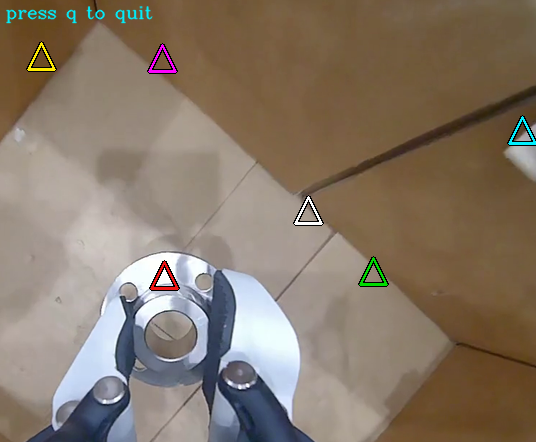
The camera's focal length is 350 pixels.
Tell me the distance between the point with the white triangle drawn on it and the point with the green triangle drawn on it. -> ~5.7 centimeters
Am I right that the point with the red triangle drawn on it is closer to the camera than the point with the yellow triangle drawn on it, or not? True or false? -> True
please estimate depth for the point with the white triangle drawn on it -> Looks like 23.0 centimeters.
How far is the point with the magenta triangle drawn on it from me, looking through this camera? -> Roughly 18.8 centimeters from the viewpoint.
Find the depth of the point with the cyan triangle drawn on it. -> Approximately 10.2 centimeters.
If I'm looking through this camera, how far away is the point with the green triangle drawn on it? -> Depth: 23.9 centimeters.
